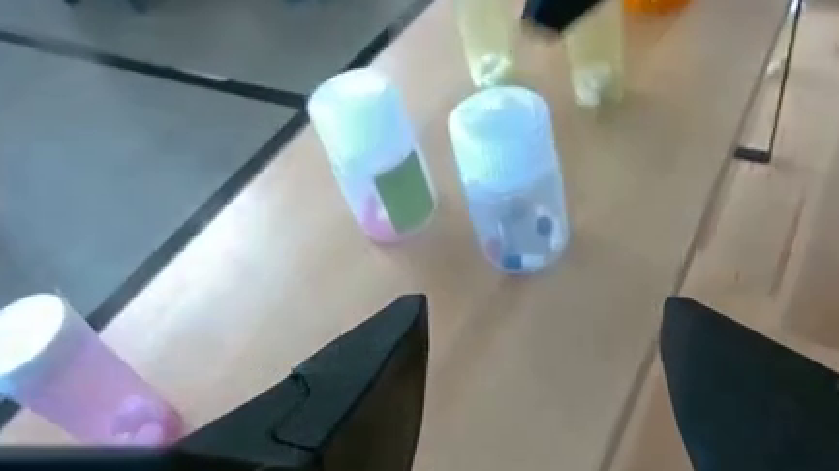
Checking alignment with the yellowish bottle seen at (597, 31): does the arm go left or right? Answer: right
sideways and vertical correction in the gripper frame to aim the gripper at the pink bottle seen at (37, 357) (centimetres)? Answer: 12.9 cm left / 3.3 cm down
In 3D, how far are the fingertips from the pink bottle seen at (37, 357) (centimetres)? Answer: 14.0 cm
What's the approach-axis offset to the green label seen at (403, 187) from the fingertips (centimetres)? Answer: 12.3 cm
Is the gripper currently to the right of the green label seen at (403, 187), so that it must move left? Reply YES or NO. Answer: YES
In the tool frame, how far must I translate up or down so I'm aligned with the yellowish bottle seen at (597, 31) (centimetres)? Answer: 3.9 cm up
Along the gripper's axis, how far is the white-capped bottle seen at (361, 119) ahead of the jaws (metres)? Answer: 0.110 m
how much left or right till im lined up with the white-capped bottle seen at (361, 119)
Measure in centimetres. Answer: 5.6 cm left
